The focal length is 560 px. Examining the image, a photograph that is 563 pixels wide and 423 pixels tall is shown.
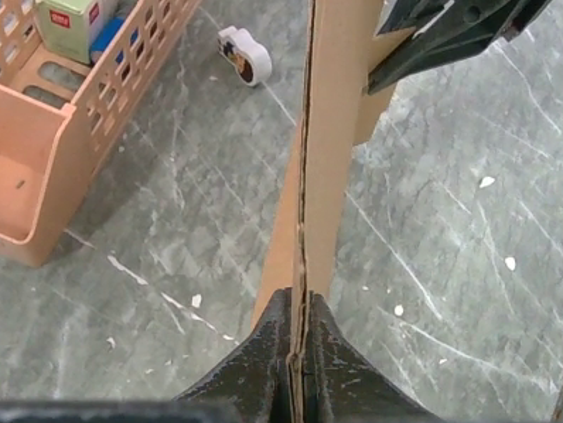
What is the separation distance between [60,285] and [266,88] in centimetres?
21.4

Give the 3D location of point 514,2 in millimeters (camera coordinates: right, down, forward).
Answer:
(120, -108, 283)

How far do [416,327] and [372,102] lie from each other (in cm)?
16.0

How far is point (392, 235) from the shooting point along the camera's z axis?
1.358 feet

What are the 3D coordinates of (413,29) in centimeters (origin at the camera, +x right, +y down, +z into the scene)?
(7.7, -10.6, 32.2)

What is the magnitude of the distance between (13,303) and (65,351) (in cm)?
4.4

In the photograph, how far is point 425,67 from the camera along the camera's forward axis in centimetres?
34.1

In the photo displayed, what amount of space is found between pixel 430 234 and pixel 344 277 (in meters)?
0.082

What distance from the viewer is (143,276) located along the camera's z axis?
0.363 metres

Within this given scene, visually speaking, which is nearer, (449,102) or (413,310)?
(413,310)

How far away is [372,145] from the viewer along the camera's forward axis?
17.47 inches

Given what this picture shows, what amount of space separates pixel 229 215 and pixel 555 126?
12.37 inches

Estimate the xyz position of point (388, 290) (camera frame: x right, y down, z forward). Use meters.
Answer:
(0.077, 0.057, 0.395)

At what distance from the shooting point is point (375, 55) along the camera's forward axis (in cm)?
32.5

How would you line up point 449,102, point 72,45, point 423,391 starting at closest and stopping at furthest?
point 423,391, point 72,45, point 449,102

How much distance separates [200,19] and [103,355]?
27.6 centimetres

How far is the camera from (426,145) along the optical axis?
1.495ft

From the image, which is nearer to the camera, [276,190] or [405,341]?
[405,341]

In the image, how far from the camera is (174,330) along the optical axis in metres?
0.353

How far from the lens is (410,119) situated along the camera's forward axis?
1.518ft

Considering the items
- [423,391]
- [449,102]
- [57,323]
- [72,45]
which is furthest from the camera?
[449,102]

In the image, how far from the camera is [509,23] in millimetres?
322

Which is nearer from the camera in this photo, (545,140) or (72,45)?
(72,45)
